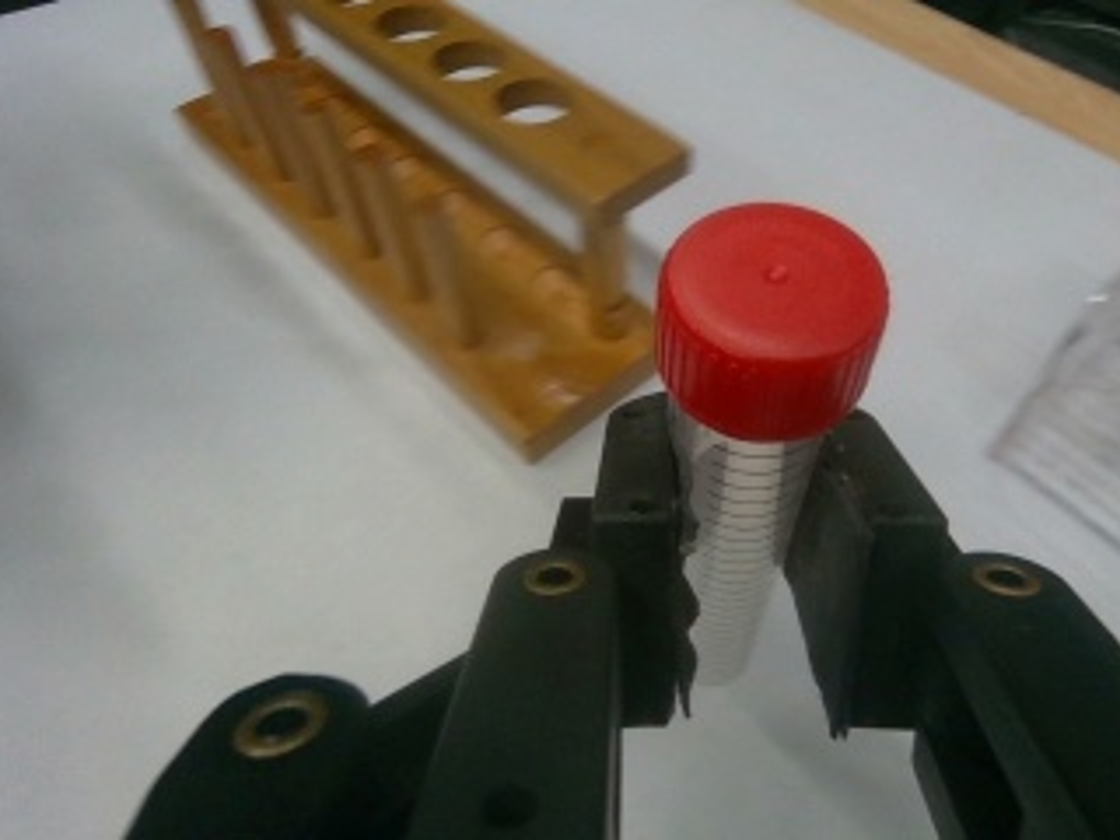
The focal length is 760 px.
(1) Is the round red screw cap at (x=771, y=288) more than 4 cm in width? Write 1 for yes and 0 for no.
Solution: 0
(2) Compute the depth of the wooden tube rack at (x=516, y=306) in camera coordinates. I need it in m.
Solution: 0.264 m.
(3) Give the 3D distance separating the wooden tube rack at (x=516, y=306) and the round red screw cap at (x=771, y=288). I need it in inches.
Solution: 8.3 in.
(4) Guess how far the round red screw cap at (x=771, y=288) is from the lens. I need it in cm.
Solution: 6.5 cm.
